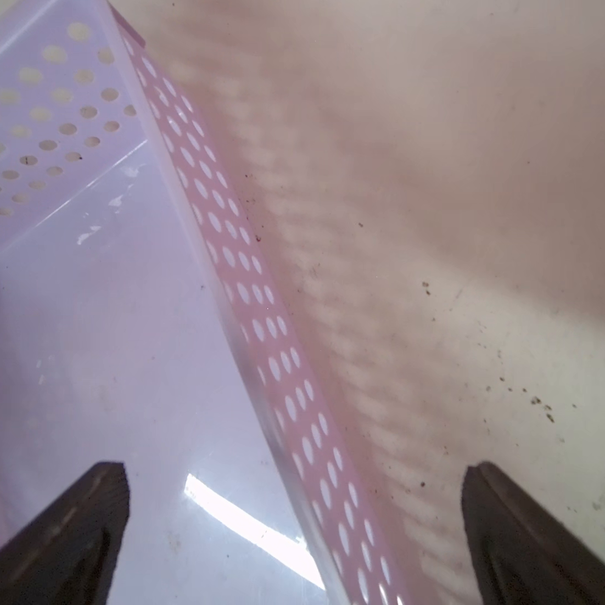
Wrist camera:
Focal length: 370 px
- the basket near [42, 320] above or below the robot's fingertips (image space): above
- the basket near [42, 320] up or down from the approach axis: down
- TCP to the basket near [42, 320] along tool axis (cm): 14.1
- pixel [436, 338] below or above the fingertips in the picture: above
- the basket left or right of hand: left
